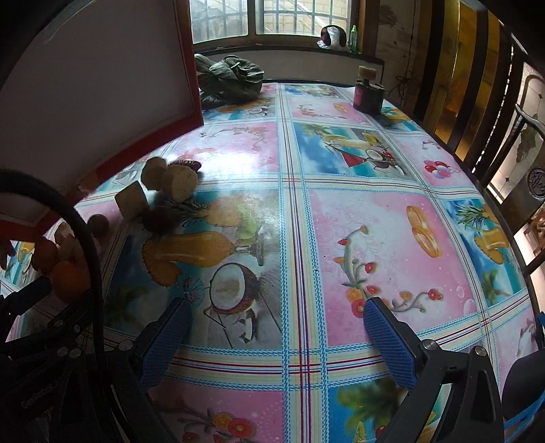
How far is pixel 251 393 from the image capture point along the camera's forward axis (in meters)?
0.086

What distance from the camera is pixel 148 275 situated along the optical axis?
0.126 meters

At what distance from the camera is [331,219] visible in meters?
0.152

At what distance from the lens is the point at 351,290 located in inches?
4.70

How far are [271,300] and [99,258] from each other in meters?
0.148

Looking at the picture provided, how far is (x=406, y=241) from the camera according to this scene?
0.139 meters

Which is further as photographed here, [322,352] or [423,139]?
[423,139]

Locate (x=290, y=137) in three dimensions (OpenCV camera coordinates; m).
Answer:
(0.019, -0.124, 0.226)

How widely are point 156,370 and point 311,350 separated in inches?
3.02

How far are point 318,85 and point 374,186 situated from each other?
0.434 meters

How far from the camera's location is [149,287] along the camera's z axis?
0.120 meters

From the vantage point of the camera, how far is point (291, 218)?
153 millimetres

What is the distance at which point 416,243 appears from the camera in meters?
0.138

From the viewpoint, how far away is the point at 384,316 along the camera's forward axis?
88mm

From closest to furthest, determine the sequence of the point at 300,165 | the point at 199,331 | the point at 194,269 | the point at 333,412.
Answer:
the point at 333,412 < the point at 199,331 < the point at 194,269 < the point at 300,165

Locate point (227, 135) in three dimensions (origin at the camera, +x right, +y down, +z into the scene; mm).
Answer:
(-59, -134, 234)

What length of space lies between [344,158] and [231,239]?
0.147 metres

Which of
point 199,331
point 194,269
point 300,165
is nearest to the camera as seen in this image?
point 199,331

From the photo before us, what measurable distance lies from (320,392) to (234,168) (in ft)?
0.625

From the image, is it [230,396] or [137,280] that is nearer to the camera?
[230,396]

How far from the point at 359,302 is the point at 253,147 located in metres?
0.185

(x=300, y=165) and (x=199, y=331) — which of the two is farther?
(x=300, y=165)

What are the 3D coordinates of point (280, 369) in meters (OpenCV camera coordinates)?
(0.003, 0.066, 0.094)
